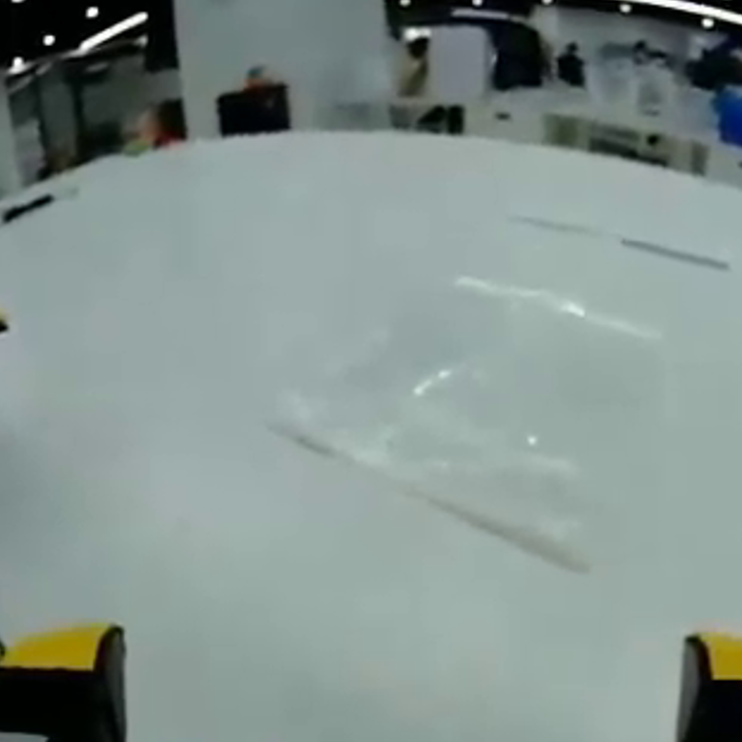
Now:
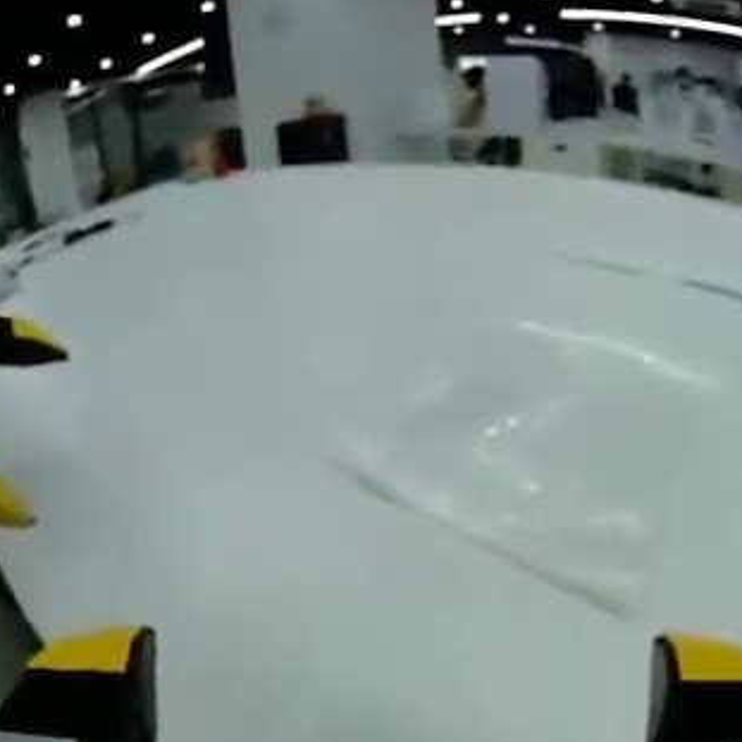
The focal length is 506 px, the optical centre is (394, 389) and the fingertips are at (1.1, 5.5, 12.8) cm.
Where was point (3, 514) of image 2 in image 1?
out of view
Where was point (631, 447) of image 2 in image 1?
[583, 406]
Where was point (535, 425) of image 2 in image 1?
[485, 385]
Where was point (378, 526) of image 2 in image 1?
[327, 490]
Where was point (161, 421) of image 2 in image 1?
[102, 391]
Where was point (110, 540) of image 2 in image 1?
[59, 519]
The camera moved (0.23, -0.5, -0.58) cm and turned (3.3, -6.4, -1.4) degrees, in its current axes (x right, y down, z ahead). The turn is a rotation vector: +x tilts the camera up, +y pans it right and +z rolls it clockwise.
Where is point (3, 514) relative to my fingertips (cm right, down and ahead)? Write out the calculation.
In image 1: out of view, so can't triangulate
Estimated depth: about 17.9 cm
Right of the camera: about -18.3 cm
Down from the camera: about 5.8 cm
Offset = (right, down, depth) - fingertips = (-18.3, 5.8, 17.9) - (1.1, 5.5, 12.8) = (-19.4, 0.3, 5.1) cm
Between the fingers? no
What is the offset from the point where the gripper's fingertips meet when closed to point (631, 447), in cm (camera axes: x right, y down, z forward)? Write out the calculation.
In image 1: (583, 406)
Lens distortion: too large to triangulate
Estimated depth: about 26.4 cm
Right of the camera: about 13.4 cm
Down from the camera: about 3.3 cm
Offset = (right, down, depth) - fingertips = (13.4, 3.3, 26.4) - (1.1, 5.5, 12.8) = (12.3, -2.2, 13.6) cm
Between the fingers? no
